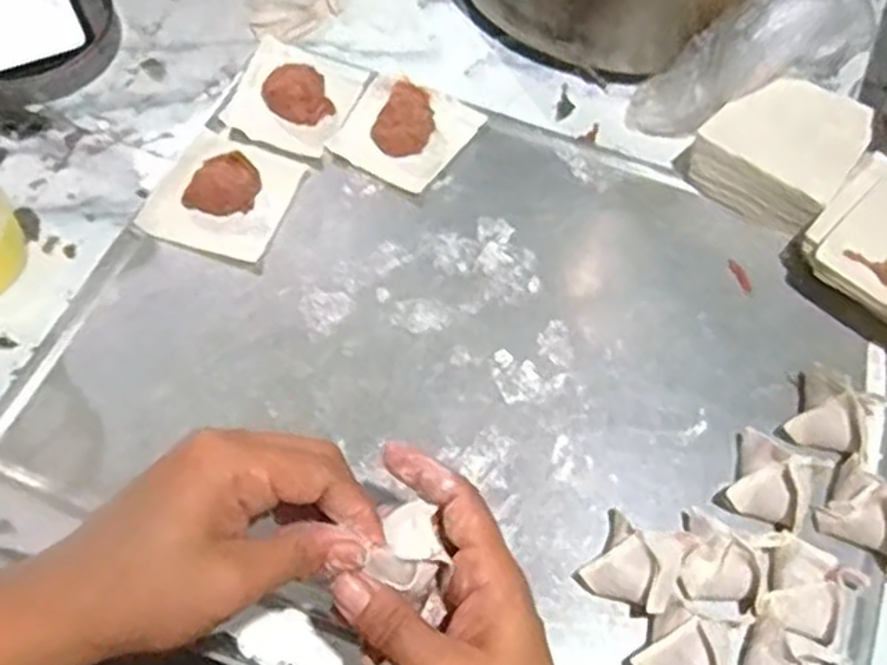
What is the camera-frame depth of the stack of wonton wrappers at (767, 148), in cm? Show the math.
Edges: (712, 116), (842, 187)
Physical size across the line of sight ≈ 8.9 cm
Size in the image = sqrt((842 - 712)^2 + (187 - 116)^2) = 148 px
Focal length ≈ 880 px
Distance = focal length * physical size / size in the image = 880 * 8.9 / 148 = 52.9 cm
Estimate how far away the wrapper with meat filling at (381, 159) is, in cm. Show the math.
Edges: (354, 106), (453, 159)
Physical size across the line of sight ≈ 7.0 cm
Size in the image = sqrt((453 - 354)^2 + (159 - 106)^2) = 112 px
Distance = focal length * physical size / size in the image = 880 * 7.0 / 112 = 55.0 cm
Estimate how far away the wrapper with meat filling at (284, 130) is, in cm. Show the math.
Edges: (238, 81), (344, 120)
Physical size across the line of sight ≈ 7.1 cm
Size in the image = sqrt((344 - 238)^2 + (120 - 81)^2) = 113 px
Distance = focal length * physical size / size in the image = 880 * 7.1 / 113 = 55.3 cm
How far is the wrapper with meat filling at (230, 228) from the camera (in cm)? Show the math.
Edges: (249, 144), (194, 250)
Physical size across the line of sight ≈ 7.0 cm
Size in the image = sqrt((249 - 194)^2 + (250 - 144)^2) = 119 px
Distance = focal length * physical size / size in the image = 880 * 7.0 / 119 = 51.8 cm
